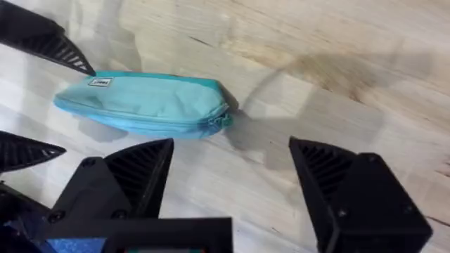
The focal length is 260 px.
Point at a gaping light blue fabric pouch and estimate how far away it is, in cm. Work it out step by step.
Location: (153, 105)
Edges: (54, 98), (227, 109)
Span in the image = √((227 − 54)² + (109 − 98)²) = 173 px
True span ≈ 22.6 cm
Distance from the camera = focal length × true span ÷ span in the image = 260 × 22.6 ÷ 173 = 34.0 cm
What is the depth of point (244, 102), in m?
0.37
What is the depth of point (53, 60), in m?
0.28
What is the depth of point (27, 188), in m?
0.48
